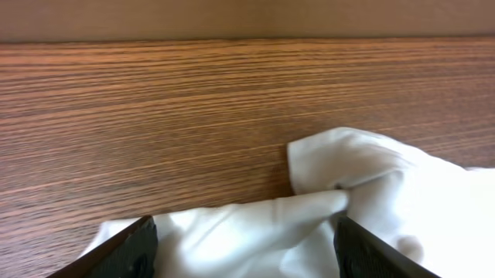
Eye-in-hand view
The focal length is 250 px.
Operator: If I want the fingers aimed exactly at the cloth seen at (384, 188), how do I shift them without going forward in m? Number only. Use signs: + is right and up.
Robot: (+0.059, +0.006)
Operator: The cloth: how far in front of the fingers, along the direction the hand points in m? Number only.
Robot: 0.016
